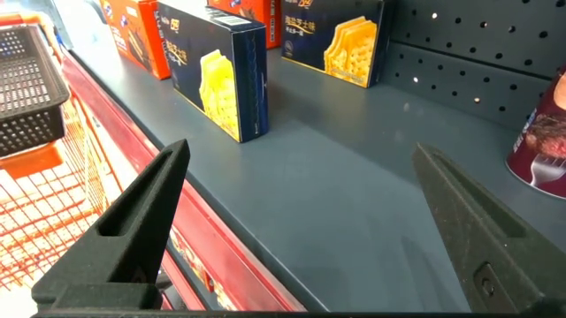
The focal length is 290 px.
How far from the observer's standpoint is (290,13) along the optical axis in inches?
16.22

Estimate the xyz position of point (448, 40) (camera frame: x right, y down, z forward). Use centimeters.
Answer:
(18.6, -13.3, 31.8)

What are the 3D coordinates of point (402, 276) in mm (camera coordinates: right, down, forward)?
(80, 77, 188)

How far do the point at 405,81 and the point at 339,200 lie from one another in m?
0.23

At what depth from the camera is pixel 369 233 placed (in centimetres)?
21.1

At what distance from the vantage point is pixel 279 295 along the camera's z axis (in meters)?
0.18

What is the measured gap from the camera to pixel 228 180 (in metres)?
0.25

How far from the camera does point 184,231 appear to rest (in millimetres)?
259

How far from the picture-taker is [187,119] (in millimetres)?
322

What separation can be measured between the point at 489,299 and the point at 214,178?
20.8 cm

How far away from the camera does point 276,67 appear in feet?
1.43

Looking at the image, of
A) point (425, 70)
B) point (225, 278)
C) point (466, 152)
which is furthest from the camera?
point (425, 70)

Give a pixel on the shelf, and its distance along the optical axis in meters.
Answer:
(336, 203), 0.232 meters

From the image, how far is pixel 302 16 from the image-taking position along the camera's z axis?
39.9cm

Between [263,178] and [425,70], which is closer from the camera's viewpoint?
[263,178]

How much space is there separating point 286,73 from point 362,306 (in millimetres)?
328

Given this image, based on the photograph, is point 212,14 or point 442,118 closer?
point 212,14

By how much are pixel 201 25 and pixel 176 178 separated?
0.19 metres
